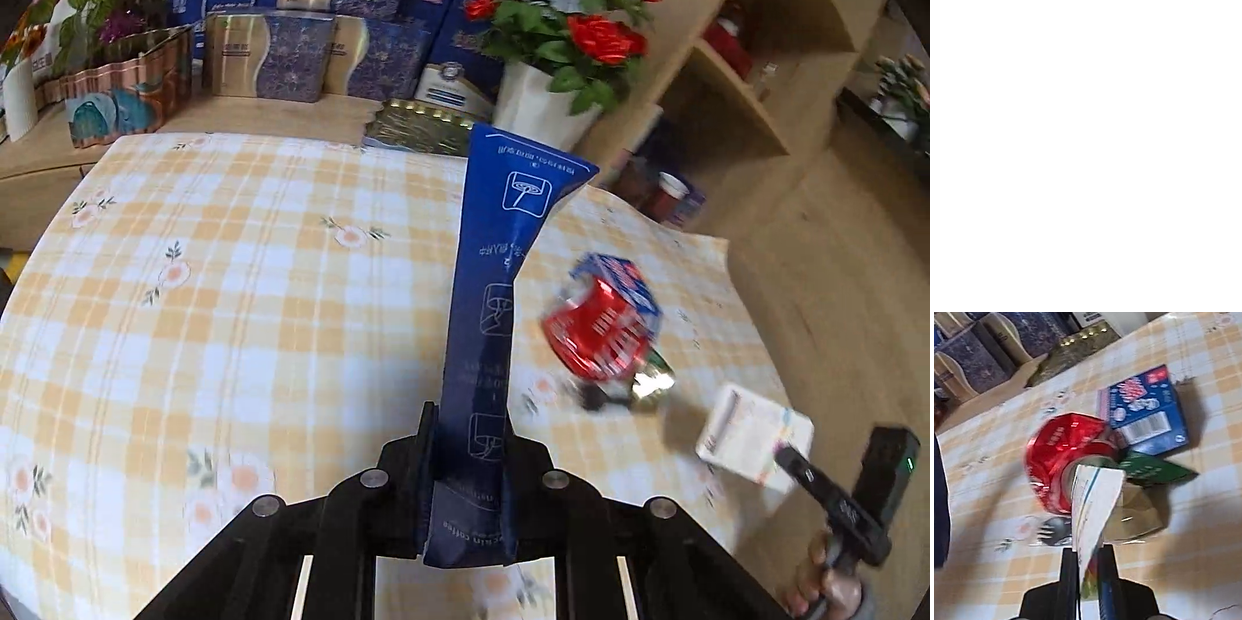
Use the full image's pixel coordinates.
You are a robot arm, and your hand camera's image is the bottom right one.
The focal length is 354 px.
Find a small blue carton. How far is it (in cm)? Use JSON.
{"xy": [1142, 414], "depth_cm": 30.7}
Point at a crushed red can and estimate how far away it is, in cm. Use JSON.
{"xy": [1067, 454], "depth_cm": 29.9}
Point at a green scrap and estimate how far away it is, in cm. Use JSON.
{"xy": [1154, 469], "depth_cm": 26.7}
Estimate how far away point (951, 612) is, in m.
0.311
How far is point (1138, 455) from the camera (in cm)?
28.3
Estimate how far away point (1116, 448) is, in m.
0.297
